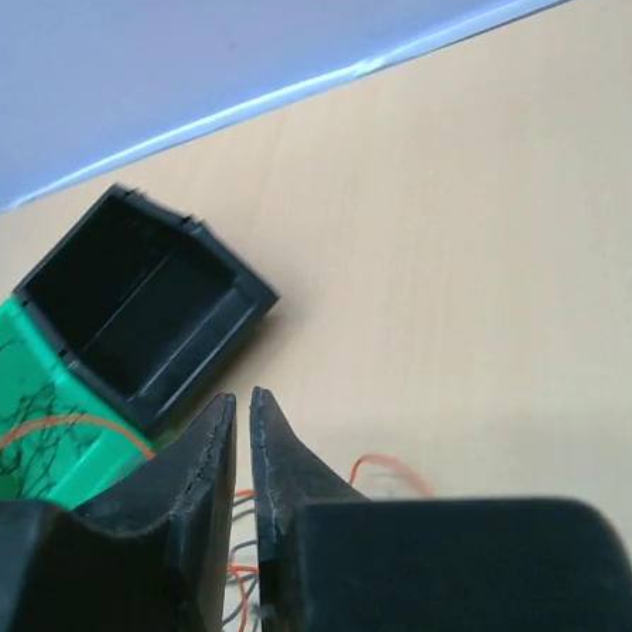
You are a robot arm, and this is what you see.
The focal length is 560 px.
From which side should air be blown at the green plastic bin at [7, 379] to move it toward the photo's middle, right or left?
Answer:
Left.
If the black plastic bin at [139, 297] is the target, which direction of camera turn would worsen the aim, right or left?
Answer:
Right.
